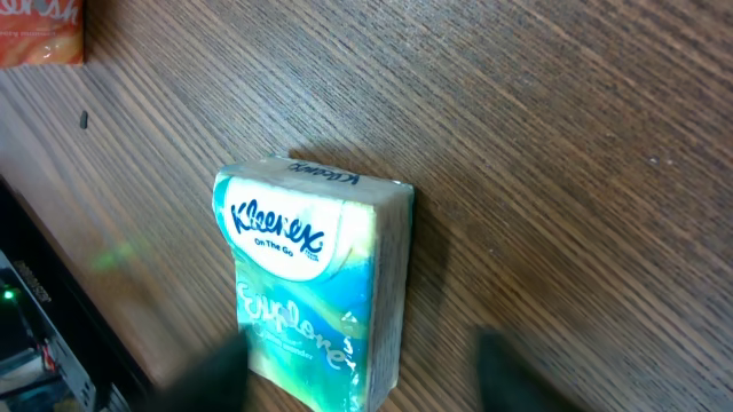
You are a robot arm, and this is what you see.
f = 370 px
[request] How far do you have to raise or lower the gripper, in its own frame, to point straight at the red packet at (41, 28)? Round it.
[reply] Up: 0.07 m.
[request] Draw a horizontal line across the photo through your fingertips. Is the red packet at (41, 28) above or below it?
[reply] Above.
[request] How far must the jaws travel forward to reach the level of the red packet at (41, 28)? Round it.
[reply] Roughly 0.09 m.
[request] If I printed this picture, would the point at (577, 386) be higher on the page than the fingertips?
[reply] No.
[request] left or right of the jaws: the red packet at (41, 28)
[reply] Left.
